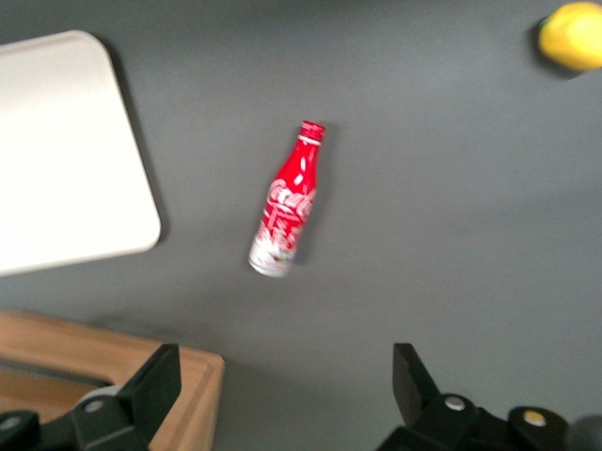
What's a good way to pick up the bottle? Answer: Grip it gently around the middle.
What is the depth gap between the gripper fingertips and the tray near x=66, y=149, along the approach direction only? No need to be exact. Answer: 31 cm
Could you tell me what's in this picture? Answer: A red and white bottle lies on a grey surface, with part of a white tray-like object, a wooden item, a yellow object and black gripper fingers around the edges.
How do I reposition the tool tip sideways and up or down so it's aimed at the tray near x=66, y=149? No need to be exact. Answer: 29 cm to the left / 11 cm up
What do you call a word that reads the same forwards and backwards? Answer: A palindrome.
